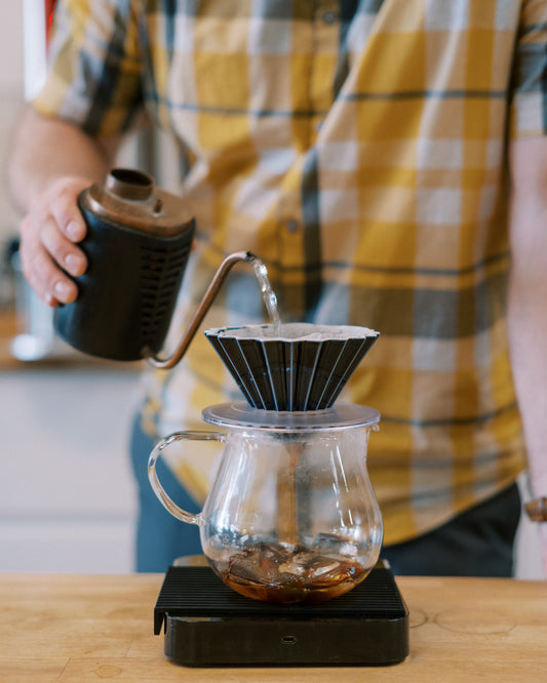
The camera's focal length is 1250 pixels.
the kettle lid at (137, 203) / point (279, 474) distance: 9.8 inches
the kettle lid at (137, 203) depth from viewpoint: 36.6 inches
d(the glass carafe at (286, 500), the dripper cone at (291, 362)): 3.6 inches
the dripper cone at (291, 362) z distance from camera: 30.6 inches
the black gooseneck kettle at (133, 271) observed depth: 36.8 inches
